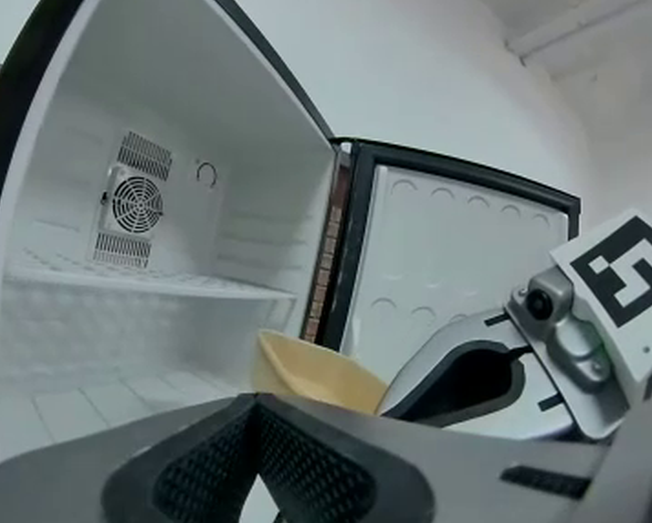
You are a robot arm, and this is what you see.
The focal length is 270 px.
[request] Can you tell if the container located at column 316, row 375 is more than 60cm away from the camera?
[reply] no
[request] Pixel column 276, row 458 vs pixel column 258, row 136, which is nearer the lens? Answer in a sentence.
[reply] Pixel column 276, row 458 is the nearer one.
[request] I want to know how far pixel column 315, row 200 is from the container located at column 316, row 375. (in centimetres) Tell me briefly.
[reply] roughly 25.5cm
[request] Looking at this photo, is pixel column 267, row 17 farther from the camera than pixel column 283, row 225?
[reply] yes
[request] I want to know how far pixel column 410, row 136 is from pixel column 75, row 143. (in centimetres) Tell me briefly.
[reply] Estimated: 101.3cm.
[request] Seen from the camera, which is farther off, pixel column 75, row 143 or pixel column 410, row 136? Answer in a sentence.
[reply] Pixel column 410, row 136 is further away.
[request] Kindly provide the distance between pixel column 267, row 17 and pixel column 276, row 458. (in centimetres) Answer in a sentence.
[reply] The distance is about 110.9cm.
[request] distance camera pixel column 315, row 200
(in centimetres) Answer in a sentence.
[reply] It's about 42.4cm away.
